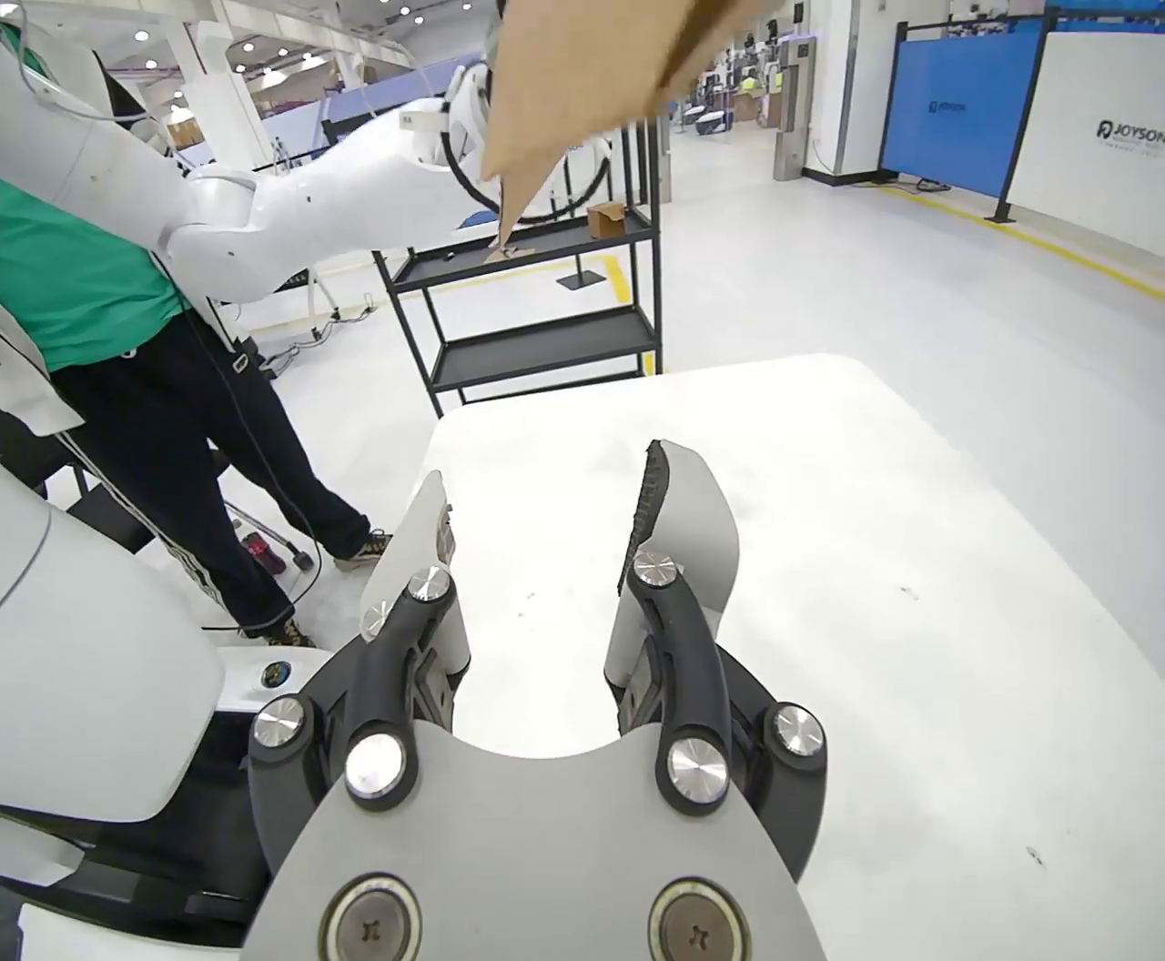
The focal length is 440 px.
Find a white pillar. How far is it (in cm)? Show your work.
Pixel: (216, 95)
Endpoints: (186, 102), (243, 82)
Size in the image = √((243 − 186)² + (102 − 82)²) = 60 px
Actual size ≈ 54.0 cm
Distance = focal length × actual size ÷ size in the image = 440 × 54.0 ÷ 60 = 396.0 cm
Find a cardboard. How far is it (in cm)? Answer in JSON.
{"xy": [604, 218], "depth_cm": 125.7}
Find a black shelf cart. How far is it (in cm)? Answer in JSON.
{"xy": [616, 331], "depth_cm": 138.0}
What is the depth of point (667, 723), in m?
0.063
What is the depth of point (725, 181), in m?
4.120
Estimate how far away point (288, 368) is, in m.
2.908
